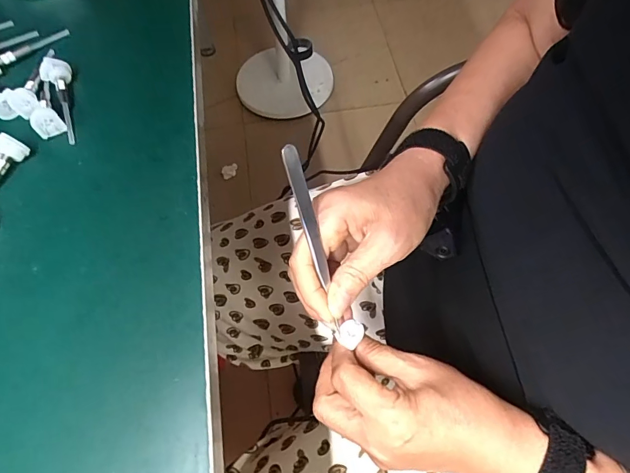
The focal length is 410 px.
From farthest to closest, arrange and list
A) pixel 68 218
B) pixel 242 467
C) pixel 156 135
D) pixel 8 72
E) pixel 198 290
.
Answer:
pixel 242 467
pixel 8 72
pixel 156 135
pixel 68 218
pixel 198 290

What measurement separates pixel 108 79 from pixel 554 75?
12.10 inches

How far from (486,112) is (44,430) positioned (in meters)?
0.339

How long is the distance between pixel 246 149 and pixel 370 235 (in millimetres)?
880

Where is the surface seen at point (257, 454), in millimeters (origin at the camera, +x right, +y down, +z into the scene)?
(-65, 243, 461)

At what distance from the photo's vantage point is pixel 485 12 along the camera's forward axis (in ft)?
4.792

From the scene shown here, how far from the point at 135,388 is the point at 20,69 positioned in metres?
0.256

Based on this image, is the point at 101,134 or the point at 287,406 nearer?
the point at 101,134

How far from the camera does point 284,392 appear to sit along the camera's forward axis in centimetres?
85.5

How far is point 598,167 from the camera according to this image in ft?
0.760

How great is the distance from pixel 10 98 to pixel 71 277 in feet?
0.457

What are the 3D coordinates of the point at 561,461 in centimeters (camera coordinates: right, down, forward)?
(14.0, 12.8, 23.6)

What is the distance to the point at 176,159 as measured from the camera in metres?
0.262

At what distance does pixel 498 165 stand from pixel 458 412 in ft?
0.538

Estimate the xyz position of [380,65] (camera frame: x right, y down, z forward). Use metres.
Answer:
(0.198, -0.512, 1.244)

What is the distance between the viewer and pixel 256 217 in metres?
0.521

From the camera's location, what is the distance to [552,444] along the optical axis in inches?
9.50

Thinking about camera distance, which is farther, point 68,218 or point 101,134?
point 101,134

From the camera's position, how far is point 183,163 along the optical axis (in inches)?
10.25

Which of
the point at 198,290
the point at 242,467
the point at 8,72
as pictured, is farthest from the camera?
the point at 242,467

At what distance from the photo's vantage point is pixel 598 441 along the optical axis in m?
0.247

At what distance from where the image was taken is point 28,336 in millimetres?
210

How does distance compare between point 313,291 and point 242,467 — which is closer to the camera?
point 313,291
